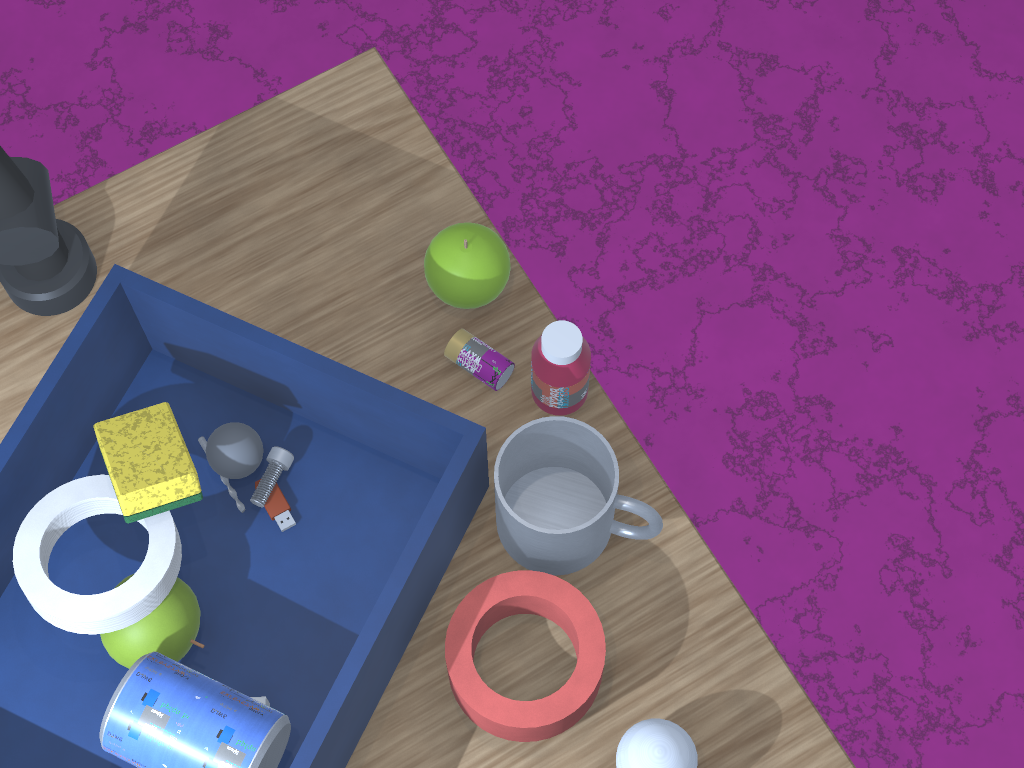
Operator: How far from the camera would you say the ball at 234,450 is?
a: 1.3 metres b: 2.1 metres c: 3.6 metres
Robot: a
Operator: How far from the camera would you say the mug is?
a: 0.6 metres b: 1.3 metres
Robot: b
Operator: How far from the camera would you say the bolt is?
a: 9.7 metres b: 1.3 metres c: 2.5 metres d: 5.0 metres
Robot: b
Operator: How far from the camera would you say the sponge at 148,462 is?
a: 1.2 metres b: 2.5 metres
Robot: a
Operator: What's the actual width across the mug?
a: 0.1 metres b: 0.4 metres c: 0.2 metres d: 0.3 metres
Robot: a
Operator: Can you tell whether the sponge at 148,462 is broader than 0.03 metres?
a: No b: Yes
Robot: b
